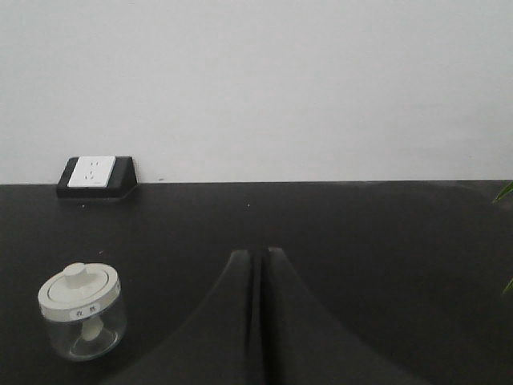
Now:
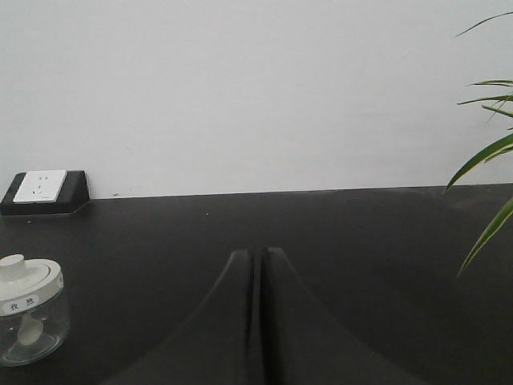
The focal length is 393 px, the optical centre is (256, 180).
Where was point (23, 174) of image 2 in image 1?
[76, 159]
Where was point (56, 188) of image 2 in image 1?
[106, 173]
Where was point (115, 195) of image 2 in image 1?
[161, 179]
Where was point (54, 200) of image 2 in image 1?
[105, 185]
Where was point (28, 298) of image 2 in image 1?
[91, 306]
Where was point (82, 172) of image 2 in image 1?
[130, 158]
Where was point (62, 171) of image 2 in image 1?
[112, 157]
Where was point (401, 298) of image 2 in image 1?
[442, 314]
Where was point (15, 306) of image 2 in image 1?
[80, 313]
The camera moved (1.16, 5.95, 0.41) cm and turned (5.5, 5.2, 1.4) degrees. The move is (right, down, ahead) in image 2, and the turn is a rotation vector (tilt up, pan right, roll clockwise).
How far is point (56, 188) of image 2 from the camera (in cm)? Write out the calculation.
Same point in image 1: (106, 173)
Lens distortion: small
Without the rotation = (106, 173) rotated by (-5.5, -5.2, -1.4) degrees = (63, 216)
Disparity in y = 216 − 188 = 28 px
Pixels from centre = 216 − 180 = 36 px
Depth = (focal length × move down − pixels from centre × move ahead) ÷ disparity = (393 × 5.95 − 36 × 0.41) ÷ 28 = (2338.35 − 14.76) ÷ 28 = 2323.59 ÷ 28 = 83.0 cm
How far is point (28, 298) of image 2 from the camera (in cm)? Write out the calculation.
Same point in image 1: (91, 306)
Lens distortion: small
Without the rotation = (91, 306) rotated by (-5.5, -5.2, -1.4) degrees = (44, 361)
Disparity in y = 361 − 298 = 63 px
Pixels from centre = 361 − 180 = 181 px
Depth = (focal length × move down − pixels from centre × move ahead) ÷ disparity = (393 × 5.95 − 181 × 0.41) ÷ 63 = (2338.35 − 74.21) ÷ 63 = 2264.14 ÷ 63 = 35.9 cm
